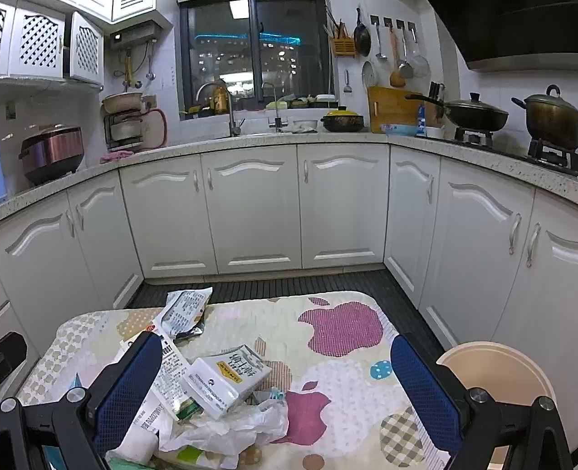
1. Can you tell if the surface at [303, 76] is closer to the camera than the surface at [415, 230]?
No.
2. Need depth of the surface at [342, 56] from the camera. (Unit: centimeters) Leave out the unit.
157.3
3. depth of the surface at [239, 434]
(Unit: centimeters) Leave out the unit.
20.0
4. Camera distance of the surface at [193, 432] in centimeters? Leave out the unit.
19.8
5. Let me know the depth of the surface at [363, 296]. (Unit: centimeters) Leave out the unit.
47.4
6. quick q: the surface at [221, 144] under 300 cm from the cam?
Yes.
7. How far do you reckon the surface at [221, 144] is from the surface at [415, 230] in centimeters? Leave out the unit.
94.4
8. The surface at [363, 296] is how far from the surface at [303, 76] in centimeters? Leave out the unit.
176.3
